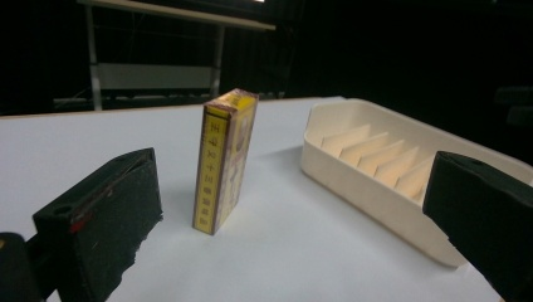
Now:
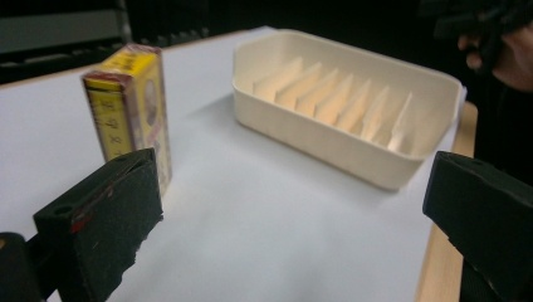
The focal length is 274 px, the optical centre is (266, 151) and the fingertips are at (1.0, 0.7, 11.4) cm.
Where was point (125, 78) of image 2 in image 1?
[232, 110]
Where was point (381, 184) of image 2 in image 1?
[436, 256]
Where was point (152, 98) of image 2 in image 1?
[244, 131]
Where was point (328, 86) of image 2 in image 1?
[393, 152]
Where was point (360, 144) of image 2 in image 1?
[417, 208]
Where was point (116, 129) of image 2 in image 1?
[215, 146]
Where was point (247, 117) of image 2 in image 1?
[311, 167]
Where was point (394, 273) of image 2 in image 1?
out of view
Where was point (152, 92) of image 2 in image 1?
[245, 126]
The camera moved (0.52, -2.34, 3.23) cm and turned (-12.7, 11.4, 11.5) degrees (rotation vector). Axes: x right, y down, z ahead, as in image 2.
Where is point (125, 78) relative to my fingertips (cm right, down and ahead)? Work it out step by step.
Match in image 1: (232, 110)
Lens distortion: small
With the camera's turn undone = (232, 110) rotated by (12.7, -11.4, -11.5) degrees = (156, 56)
Shift in x = 156 - 125 = 31 px
Pixels from centre = 156 - 266 = -110 px
Depth = (focal length × move right - pixels from centre × move ahead) / shift = (274 × 0.52 - (-110) × 3.23) / 31 = (142.48 - (-355.3)) / 31 = 497.78 / 31 = 16.1 cm
Right of the camera = (x - centre x) × depth / focal length = (125 - 266) × 16.1 / 274 = -8.3 cm
Down from the camera = (y - centre y) × depth / focal length = (78 - 151) × 16.1 / 274 = -4.3 cm
From the fingertips = (right, down, depth) - fingertips = (-8.3, -4.3, 16.1) - (1.0, 0.7, 11.4) = (-9.3, -5.0, 4.7) cm
Between the fingers? no
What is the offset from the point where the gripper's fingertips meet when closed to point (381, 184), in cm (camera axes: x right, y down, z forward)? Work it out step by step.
Match in image 1: (436, 256)
Lens distortion: small
With the camera's turn undone = (436, 256) rotated by (12.7, -11.4, -11.5) degrees = (372, 159)
Shift in y = 159 - 184 = -25 px
Pixels from centre = 159 - 151 = 8 px
Depth = (focal length × move down - pixels from centre × move ahead) / shift = (274 × (-2.34) - 8 × 3.23) / (-25) = (-641.16 - 25.84) / (-25) = -667 / (-25) = 26.7 cm
Right of the camera = (x - centre x) × depth / focal length = (381 - 266) × 26.7 / 274 = 11.2 cm
Down from the camera = (y - centre y) × depth / focal length = (184 - 151) × 26.7 / 274 = 3.2 cm
From the fingertips = (right, down, depth) - fingertips = (11.2, 3.2, 26.7) - (1.0, 0.7, 11.4) = (10.2, 2.5, 15.3) cm
Between the fingers? no
